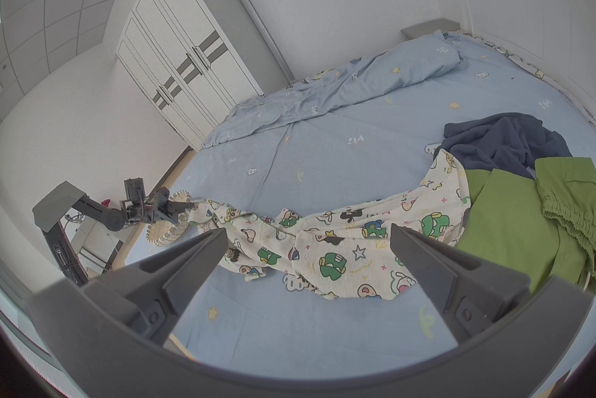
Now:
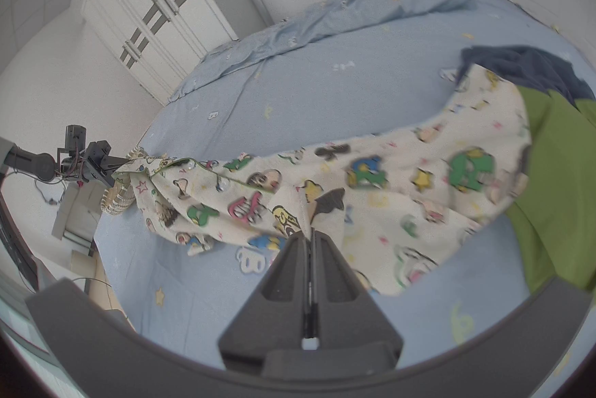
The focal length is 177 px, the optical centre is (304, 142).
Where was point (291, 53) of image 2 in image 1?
[313, 120]
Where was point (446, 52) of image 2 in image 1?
[433, 126]
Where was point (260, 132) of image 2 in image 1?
[295, 192]
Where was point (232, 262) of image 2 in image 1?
[280, 284]
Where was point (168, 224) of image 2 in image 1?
[233, 260]
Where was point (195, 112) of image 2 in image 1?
[233, 165]
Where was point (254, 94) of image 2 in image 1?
[286, 157]
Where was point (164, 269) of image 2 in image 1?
[218, 292]
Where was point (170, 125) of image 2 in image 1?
[208, 172]
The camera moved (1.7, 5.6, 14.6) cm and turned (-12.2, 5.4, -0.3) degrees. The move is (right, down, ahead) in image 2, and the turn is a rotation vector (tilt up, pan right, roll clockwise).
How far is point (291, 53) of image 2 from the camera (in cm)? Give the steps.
Match in image 1: (313, 120)
Lens distortion: too large to triangulate
Depth by eye ≈ 56.2 cm
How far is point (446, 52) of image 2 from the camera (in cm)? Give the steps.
Match in image 1: (433, 126)
Lens distortion: too large to triangulate
Depth by eye ≈ 28.1 cm
